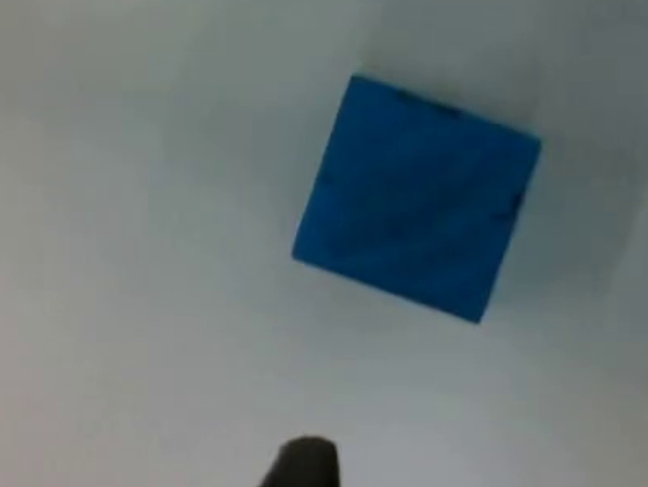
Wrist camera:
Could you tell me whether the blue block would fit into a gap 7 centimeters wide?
yes
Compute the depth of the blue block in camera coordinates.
~24 centimeters
